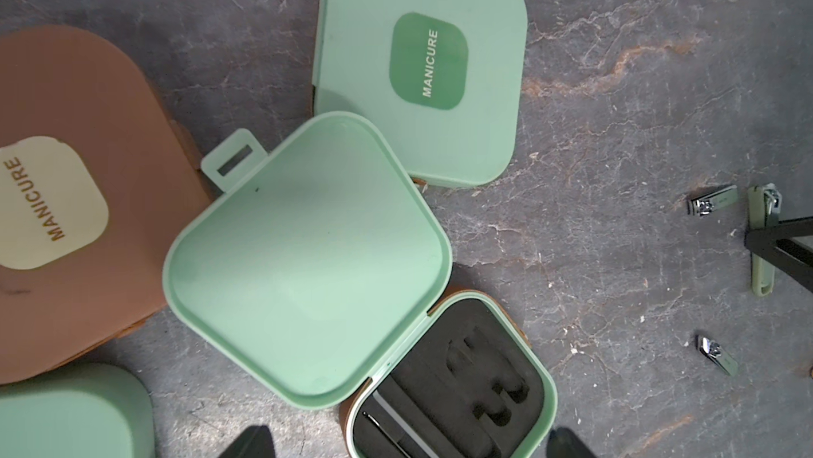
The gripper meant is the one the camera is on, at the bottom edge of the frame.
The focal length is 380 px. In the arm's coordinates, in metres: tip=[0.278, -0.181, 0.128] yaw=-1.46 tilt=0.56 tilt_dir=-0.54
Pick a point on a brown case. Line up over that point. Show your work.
Brown case: pixel (0, 197)
Where the gripper would land: (333, 340)
Gap right in the image ~ -0.119 m
Gap up in the image ~ 0.062 m
Image right, in the arm's axes = (cos(yaw), sin(yaw)) = (cos(-1.46), sin(-1.46)) = (0.111, -0.994)
Image up, in the arm's axes = (-sin(yaw), cos(yaw)) = (0.994, 0.111)
Move = gap right * image right + gap up * image up = -0.119 * (0.111, -0.994) + 0.062 * (0.994, 0.111) = (0.048, 0.125) m
Goal = tip + move = (0.278, -0.181) + (0.048, 0.125) = (0.326, -0.056) m
Distance to move = sqrt(0.048**2 + 0.125**2) = 0.134 m
Lined up already (within 0.02 m)? 0.134 >= 0.02, so no
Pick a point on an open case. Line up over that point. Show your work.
Open case: pixel (517, 435)
Where the gripper would land: (333, 340)
Gap right in the image ~ 0.113 m
Gap up in the image ~ -0.070 m
Image right, in the arm's axes = (cos(yaw), sin(yaw)) = (cos(-1.46), sin(-1.46)) = (0.111, -0.994)
Image up, in the arm's axes = (-sin(yaw), cos(yaw)) = (0.994, 0.111)
Move = gap right * image right + gap up * image up = 0.113 * (0.111, -0.994) + (-0.070) * (0.994, 0.111) = (-0.057, -0.120) m
Goal = tip + move = (0.278, -0.181) + (-0.057, -0.120) = (0.221, -0.301) m
Distance to move = sqrt((-0.057)**2 + (-0.120)**2) = 0.133 m
Lined up already (within 0.02 m)? 0.133 >= 0.02, so no
